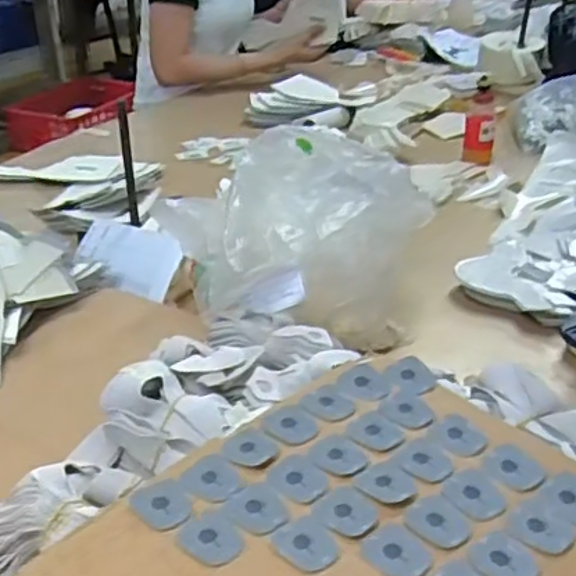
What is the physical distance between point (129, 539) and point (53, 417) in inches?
9.03

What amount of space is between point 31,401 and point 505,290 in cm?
52.7

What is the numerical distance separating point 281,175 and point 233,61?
2.981ft

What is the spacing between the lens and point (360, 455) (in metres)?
0.531

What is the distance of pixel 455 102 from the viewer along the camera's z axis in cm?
155.8

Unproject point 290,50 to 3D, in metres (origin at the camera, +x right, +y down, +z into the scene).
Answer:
(0.005, -0.484, 1.597)

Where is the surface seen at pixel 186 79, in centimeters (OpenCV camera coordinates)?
(-21.1, -43.3, 162.3)

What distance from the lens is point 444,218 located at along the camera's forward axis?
1100 millimetres

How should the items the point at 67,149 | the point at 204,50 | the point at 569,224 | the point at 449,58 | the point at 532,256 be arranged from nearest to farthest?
1. the point at 532,256
2. the point at 569,224
3. the point at 67,149
4. the point at 204,50
5. the point at 449,58

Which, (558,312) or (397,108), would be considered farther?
(397,108)

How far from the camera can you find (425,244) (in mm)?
1018

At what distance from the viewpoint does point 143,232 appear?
36.83 inches

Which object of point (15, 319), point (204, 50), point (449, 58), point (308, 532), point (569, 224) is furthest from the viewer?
point (449, 58)

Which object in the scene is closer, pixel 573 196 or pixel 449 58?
pixel 573 196

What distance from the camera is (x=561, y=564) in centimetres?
46.6

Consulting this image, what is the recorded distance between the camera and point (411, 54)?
1804 mm

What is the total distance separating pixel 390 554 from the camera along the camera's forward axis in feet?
1.522

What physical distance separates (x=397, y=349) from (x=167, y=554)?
41.4cm

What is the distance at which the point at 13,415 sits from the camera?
0.675m

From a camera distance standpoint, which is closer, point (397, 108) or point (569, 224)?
point (569, 224)

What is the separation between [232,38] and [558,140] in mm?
713

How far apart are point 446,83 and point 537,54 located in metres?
0.191

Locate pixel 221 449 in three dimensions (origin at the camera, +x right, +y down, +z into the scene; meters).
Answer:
(-0.046, 0.112, 0.538)
